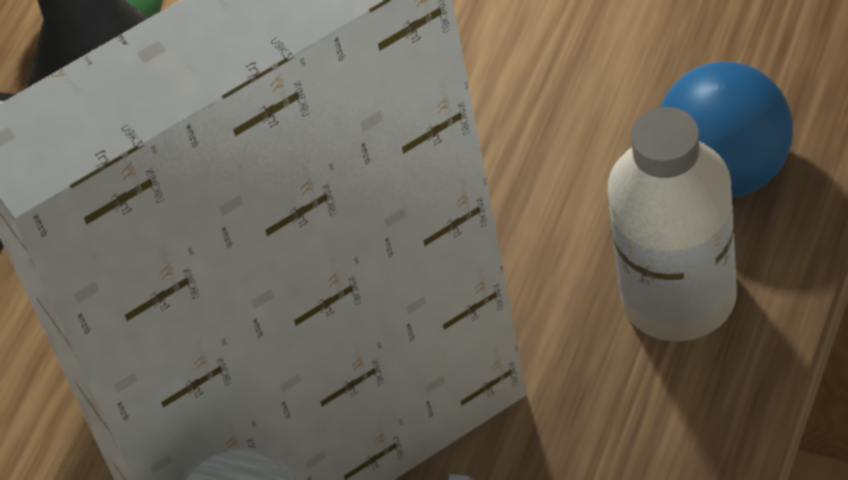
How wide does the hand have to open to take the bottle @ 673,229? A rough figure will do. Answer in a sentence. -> To grasp the bottle @ 673,229, the gripper must open about 55 mm.
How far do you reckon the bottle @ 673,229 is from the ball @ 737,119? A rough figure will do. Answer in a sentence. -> Between the bottle @ 673,229 and the ball @ 737,119, the distance is 93 mm.
